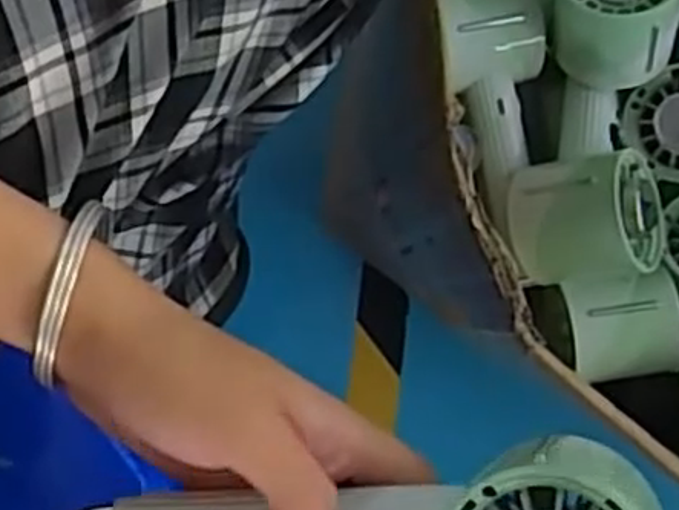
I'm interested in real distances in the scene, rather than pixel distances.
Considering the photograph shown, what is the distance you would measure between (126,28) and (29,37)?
1.30 inches

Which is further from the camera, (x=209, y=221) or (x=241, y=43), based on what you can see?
(x=209, y=221)

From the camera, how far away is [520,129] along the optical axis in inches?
22.06

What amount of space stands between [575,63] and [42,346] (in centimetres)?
33.6

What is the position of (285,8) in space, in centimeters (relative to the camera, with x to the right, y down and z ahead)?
(-2.1, -9.8, 40.1)

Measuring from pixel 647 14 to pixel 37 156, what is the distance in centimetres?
30.5

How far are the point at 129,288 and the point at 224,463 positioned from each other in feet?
0.208

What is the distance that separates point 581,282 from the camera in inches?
21.27

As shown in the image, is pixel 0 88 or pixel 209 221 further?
pixel 209 221

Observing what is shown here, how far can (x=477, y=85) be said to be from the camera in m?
0.551

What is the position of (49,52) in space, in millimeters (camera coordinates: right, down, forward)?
(-102, -71, 352)

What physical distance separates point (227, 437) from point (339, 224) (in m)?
0.477

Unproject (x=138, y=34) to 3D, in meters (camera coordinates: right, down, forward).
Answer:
(-0.073, -0.080, 0.366)

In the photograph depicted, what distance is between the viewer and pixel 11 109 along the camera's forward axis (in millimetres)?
351

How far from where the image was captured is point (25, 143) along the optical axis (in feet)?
1.175

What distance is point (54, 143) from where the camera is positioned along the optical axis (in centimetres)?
36.1

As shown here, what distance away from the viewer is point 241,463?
0.989 ft

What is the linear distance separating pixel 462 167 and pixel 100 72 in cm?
18.7

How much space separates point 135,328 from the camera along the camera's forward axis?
0.314m

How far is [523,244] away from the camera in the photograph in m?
0.541

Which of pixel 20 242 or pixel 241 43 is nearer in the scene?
pixel 20 242

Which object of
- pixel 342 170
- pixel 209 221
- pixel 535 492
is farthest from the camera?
pixel 342 170

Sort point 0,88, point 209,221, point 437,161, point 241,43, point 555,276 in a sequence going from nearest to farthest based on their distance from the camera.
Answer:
point 0,88 < point 241,43 < point 437,161 < point 555,276 < point 209,221
